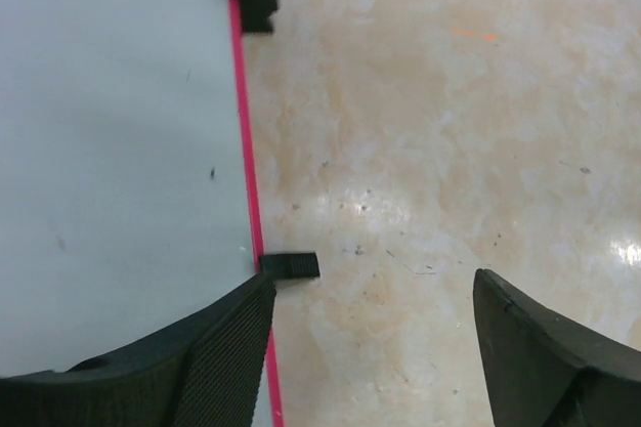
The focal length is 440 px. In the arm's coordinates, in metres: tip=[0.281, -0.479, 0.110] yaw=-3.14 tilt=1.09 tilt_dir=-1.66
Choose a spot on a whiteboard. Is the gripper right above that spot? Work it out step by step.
Whiteboard: at (76, 162)
Where the gripper would land: (344, 295)
Gap right in the image ~ -0.114 m
Gap up in the image ~ 0.047 m
Image right, in the arm's axes = (cos(yaw), sin(yaw)) = (cos(-3.14), sin(-3.14)) = (-1.000, -0.002)
Image up, in the arm's axes = (-sin(yaw), cos(yaw)) = (0.002, -1.000)
Move = gap right * image right + gap up * image up = -0.114 * (-1.000, -0.002) + 0.047 * (0.002, -1.000) = (0.114, -0.047) m
Goal = tip + move = (0.281, -0.479) + (0.114, -0.047) = (0.395, -0.526) m
Length of the move = sqrt(0.114**2 + (-0.047)**2) = 0.123 m
Lined up (within 0.02 m)? 0.123 >= 0.02, so no
